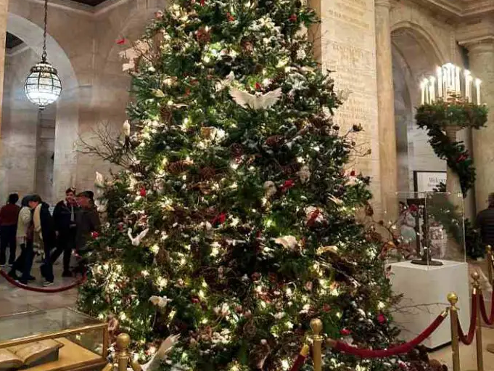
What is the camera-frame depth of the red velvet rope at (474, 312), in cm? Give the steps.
Edge pixels: (473, 292), (464, 344)
Physical size across the line of sight ≈ 37.5 cm
Apparent size = √((473 − 464)² + (344 − 292)²) = 53 px
Focal length ≈ 530 px
Depth = focal length × physical size / apparent size = 530 × 37.5 / 53 = 375.0 cm
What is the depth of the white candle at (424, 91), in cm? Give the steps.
Edge pixels: (423, 78), (425, 103)
Physical size across the line of sight ≈ 38.1 cm
Apparent size = √((425 − 423)² + (103 − 78)²) = 25 px
Depth = focal length × physical size / apparent size = 530 × 38.1 / 25 = 807.7 cm
